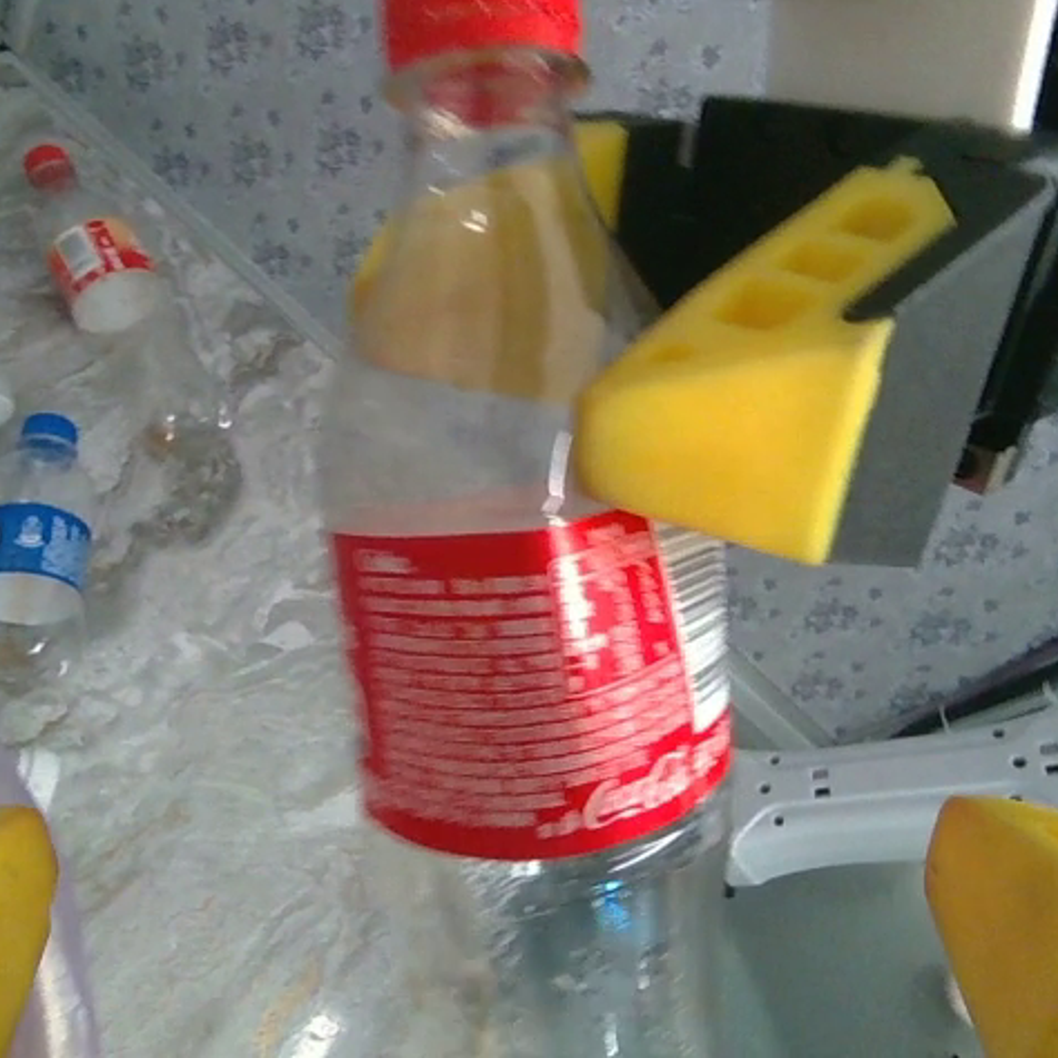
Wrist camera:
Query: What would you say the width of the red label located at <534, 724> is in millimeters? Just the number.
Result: 46
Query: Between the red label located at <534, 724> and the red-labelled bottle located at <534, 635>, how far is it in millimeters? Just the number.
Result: 12
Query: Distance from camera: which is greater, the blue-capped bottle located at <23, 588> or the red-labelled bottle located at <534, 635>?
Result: blue-capped bottle
